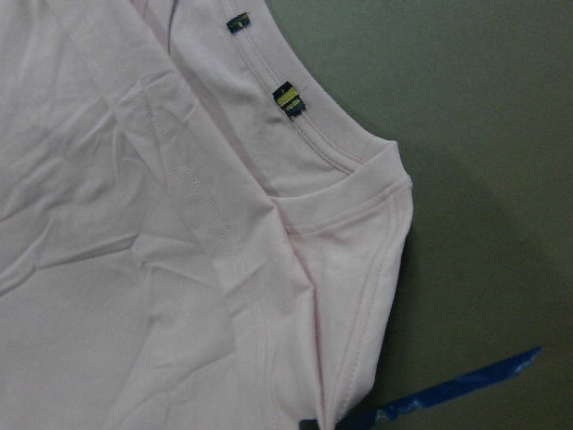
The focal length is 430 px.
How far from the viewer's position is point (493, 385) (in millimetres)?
224

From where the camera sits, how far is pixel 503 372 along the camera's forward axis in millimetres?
222

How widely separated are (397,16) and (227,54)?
93 millimetres

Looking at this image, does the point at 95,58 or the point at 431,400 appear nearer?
the point at 431,400

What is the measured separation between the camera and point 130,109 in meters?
0.25

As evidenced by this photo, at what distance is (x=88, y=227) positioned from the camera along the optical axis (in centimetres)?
26.1

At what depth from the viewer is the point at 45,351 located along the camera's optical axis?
272 millimetres

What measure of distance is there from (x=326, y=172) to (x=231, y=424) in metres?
0.15

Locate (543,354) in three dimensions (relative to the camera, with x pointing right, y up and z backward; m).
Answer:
(0.131, -0.071, -0.218)

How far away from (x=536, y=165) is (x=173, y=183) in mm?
194

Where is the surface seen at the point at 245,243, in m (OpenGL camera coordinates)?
(-0.023, -0.016, -0.243)

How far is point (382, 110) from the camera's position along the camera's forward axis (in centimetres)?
22.6

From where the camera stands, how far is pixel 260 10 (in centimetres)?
23.5

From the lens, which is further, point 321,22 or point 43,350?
point 43,350

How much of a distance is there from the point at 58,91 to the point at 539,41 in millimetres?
268

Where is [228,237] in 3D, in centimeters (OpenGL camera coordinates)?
(-3.3, -1.3, -24.6)

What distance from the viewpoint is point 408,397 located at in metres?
0.23

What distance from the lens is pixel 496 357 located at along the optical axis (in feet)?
0.73

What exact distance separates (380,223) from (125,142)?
0.15 meters

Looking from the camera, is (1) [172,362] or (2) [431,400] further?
(1) [172,362]

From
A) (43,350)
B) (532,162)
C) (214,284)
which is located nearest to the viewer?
(532,162)

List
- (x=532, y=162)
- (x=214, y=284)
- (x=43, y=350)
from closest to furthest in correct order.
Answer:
(x=532, y=162)
(x=214, y=284)
(x=43, y=350)

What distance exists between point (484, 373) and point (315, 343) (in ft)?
0.30
